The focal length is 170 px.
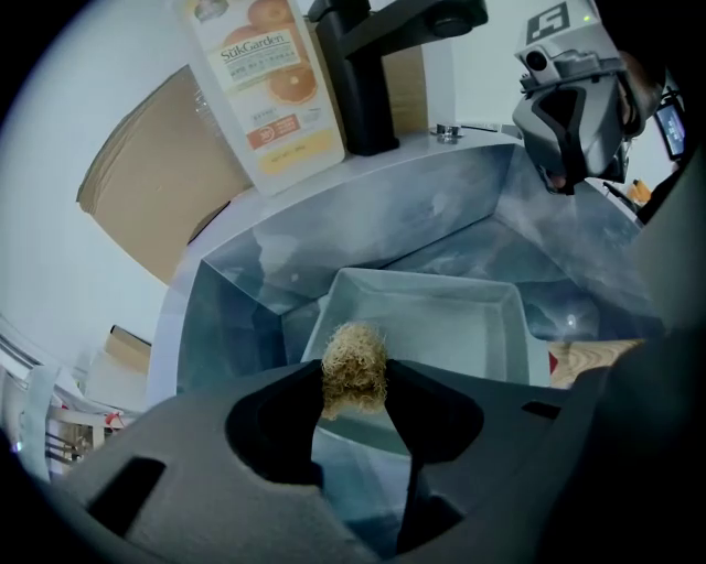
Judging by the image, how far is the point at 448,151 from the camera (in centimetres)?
13.0

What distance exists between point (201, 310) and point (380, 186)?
0.592 feet

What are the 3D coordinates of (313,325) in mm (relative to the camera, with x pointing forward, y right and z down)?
(208, -51, 59)

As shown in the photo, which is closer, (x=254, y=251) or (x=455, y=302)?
(x=254, y=251)

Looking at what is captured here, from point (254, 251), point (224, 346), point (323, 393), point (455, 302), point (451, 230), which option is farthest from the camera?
point (451, 230)

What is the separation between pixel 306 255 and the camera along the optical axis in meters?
0.167

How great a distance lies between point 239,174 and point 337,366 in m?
0.262

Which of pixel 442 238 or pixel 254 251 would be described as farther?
pixel 442 238

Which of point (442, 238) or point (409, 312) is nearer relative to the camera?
point (409, 312)

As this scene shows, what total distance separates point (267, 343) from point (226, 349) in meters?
0.063

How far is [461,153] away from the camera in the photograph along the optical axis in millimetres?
135

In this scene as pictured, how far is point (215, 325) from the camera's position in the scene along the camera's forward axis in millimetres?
107

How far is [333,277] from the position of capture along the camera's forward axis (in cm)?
20.9

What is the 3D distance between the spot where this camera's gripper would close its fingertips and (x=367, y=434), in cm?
9.4

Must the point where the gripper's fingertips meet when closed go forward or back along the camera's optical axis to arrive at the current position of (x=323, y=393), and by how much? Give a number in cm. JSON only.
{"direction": "back", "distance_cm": 2.5}

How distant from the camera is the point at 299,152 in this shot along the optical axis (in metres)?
0.123

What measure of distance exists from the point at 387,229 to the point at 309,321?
0.151 m

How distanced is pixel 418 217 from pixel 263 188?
17.2cm

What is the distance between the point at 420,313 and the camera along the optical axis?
0.180 metres

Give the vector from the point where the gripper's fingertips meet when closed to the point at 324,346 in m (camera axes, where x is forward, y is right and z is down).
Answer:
(0.051, -0.037, 0.014)

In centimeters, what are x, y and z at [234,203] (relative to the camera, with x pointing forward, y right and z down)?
(17.7, -15.3, -10.0)

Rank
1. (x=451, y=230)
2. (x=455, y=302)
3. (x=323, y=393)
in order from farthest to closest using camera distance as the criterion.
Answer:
1. (x=451, y=230)
2. (x=455, y=302)
3. (x=323, y=393)

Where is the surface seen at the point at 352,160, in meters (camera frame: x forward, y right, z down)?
(0.152, -0.001, -0.126)

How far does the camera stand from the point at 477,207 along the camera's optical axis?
0.213 metres

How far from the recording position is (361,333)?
0.102 metres

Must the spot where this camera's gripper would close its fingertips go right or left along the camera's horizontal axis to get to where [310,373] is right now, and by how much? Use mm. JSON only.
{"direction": "left", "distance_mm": 30}

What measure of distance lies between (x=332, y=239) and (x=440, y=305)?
0.464 ft
